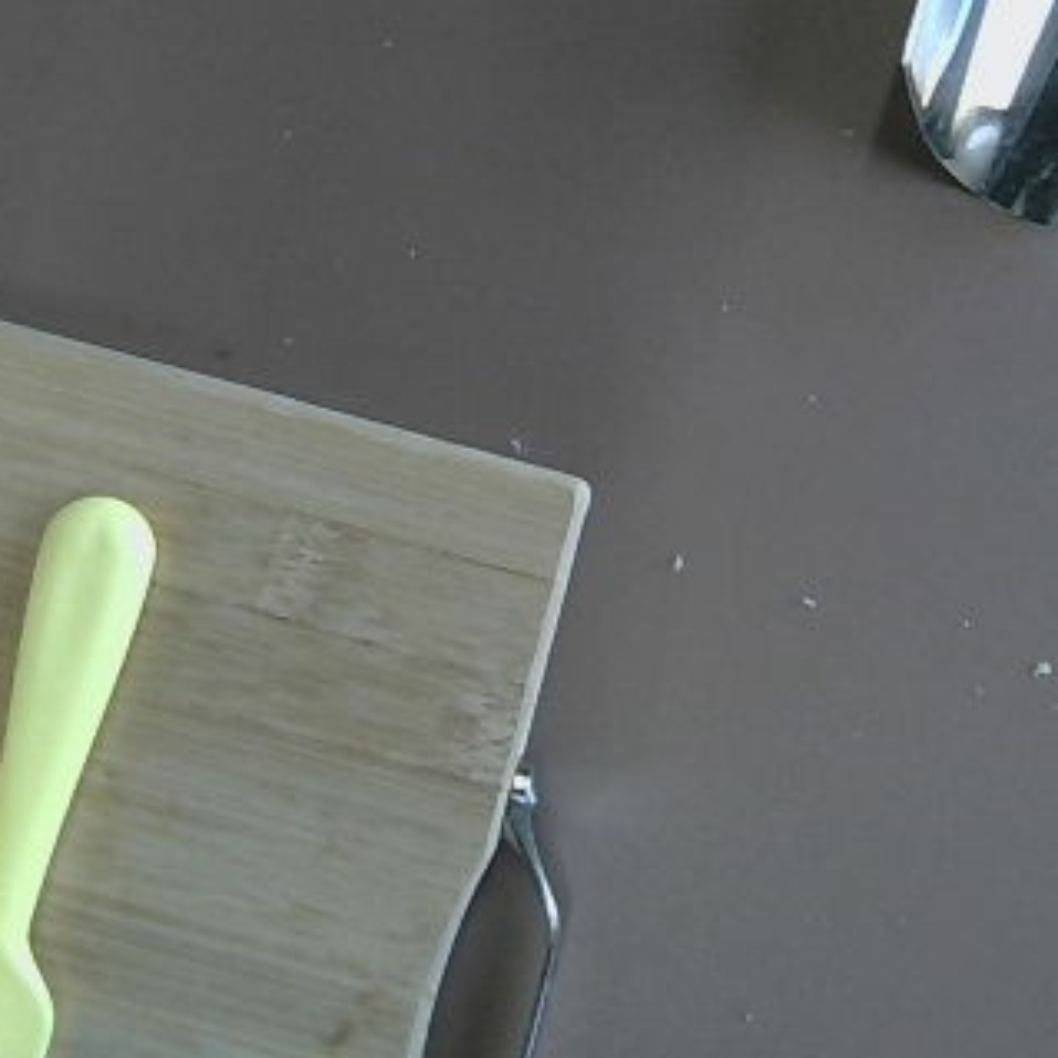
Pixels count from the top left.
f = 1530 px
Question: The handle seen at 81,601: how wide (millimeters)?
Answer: roughly 18 millimeters

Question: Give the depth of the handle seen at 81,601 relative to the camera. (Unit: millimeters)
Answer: roughly 307 millimeters

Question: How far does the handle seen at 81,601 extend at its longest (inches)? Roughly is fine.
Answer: roughly 4 inches

